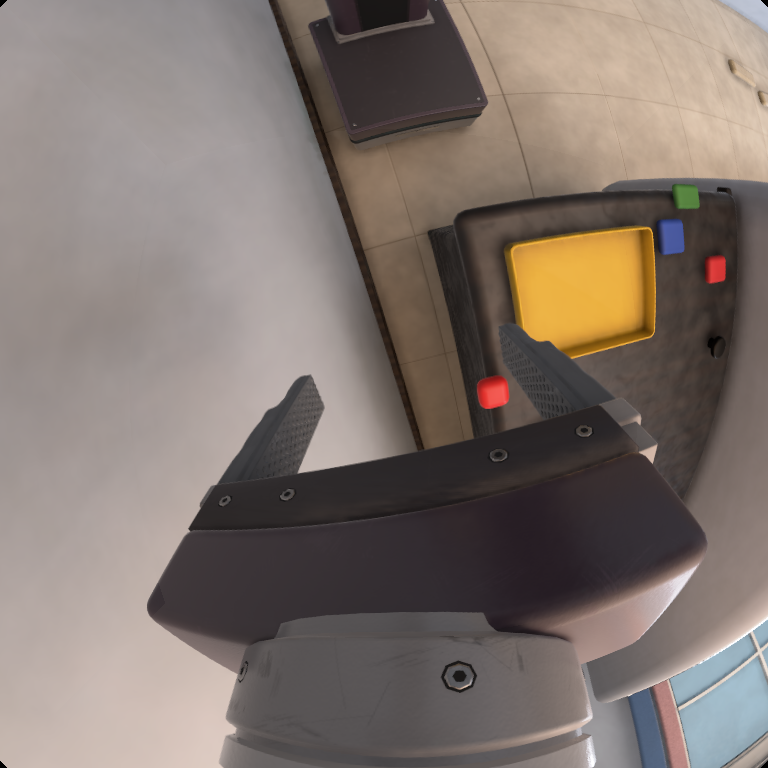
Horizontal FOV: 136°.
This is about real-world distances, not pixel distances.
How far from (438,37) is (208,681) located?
3.933 feet

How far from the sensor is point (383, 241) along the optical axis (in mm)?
1026

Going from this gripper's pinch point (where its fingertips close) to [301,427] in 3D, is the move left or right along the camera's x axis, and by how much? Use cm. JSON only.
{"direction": "left", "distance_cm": 5.5}

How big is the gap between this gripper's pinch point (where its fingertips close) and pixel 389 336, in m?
0.972

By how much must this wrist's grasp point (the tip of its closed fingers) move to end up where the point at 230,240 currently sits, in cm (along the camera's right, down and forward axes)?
(-16.1, -13.0, 8.2)

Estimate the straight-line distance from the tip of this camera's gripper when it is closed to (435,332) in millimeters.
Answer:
1020

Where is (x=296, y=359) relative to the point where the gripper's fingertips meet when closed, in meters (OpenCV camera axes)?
(-0.116, -0.020, 0.186)

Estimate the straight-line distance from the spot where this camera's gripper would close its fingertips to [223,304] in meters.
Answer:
0.169

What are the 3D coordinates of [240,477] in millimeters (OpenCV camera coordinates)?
(-52, 34, 106)

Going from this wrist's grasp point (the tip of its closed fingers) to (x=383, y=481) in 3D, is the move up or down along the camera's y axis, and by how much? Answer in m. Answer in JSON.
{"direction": "down", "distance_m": 0.030}

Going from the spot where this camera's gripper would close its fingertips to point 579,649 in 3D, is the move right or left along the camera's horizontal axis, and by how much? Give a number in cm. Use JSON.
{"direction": "right", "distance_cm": 2.4}

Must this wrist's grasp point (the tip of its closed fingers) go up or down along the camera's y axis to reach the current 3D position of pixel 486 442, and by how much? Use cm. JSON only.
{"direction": "down", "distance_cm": 2.2}

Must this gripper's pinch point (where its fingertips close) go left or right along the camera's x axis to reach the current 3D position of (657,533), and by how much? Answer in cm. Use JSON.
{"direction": "right", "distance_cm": 2.9}

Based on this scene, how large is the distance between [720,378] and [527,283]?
524 millimetres

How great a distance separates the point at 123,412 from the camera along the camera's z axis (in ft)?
0.425

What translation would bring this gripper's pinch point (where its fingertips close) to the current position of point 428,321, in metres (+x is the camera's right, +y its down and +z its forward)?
(0.148, -0.218, 0.969)

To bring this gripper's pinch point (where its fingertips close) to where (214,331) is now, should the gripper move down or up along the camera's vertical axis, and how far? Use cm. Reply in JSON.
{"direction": "up", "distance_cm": 3.2}

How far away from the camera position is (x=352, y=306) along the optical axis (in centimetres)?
74.8

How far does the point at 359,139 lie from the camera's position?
72.8 cm

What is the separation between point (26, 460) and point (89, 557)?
0.163 feet
